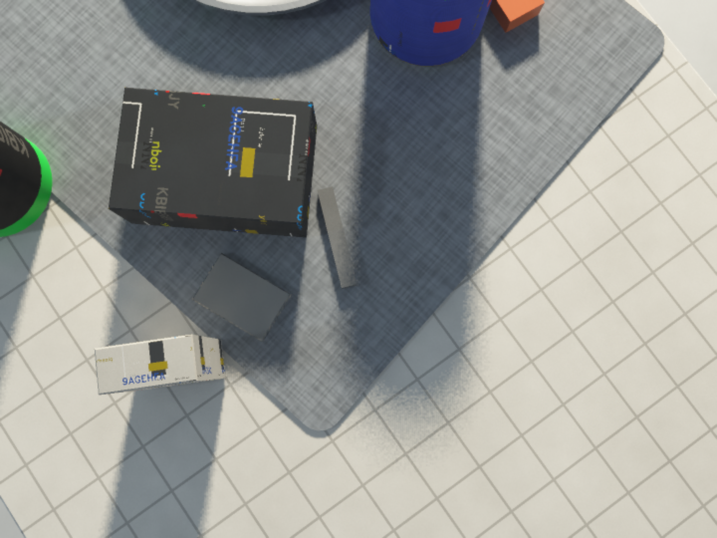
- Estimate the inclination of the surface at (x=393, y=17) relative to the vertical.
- Approx. 0°
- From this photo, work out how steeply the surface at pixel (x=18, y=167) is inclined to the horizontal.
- Approx. 90°
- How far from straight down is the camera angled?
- Approx. 8°
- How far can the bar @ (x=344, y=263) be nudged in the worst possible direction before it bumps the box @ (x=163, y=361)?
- Approx. 80mm
